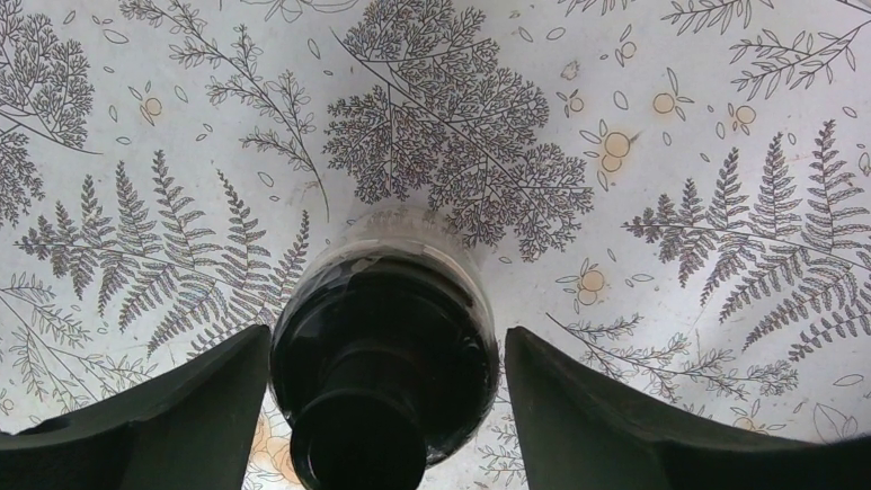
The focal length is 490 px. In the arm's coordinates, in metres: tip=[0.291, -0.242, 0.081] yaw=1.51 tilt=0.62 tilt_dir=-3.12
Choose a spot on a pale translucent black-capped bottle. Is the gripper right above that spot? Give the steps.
Pale translucent black-capped bottle: at (384, 357)
Going straight down, the gripper lands at: (386, 338)
Offset right in the picture ≈ 0.004 m
Offset up in the picture ≈ 0.016 m, after correcting for the viewing angle (in raw pixels, the point is below the landing spot)
Picture right, in the arm's axes = (cos(yaw), sin(yaw)) = (cos(1.51), sin(1.51)) = (0.061, 0.998)
Picture up, in the arm's axes = (-sin(yaw), cos(yaw)) = (-0.998, 0.061)
Move = offset right * picture right + offset up * picture up = 0.004 * (0.061, 0.998) + 0.016 * (-0.998, 0.061) = (-0.016, 0.005) m
Goal = tip + move = (0.291, -0.242) + (-0.016, 0.005) = (0.275, -0.237) m
Distance to move = sqrt((-0.016)^2 + 0.005^2) = 0.017 m
Lined up (within 0.02 m)? 0.017 < 0.02, so yes
